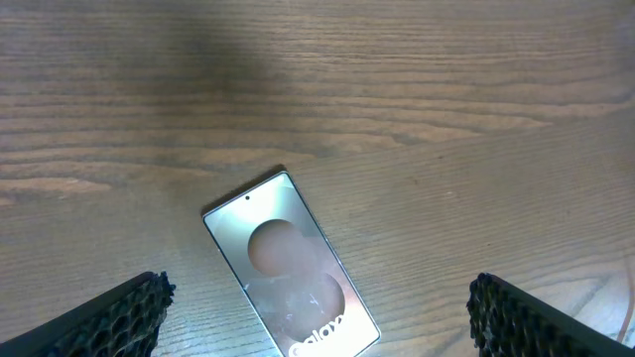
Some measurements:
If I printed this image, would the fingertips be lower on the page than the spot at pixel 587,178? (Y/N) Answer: Y
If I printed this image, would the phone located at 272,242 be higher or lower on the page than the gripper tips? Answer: higher
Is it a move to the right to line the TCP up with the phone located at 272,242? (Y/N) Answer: N
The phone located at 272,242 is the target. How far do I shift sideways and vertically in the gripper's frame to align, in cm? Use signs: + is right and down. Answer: -3.7, 8.6
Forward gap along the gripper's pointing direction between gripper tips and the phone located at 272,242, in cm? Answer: 13.7
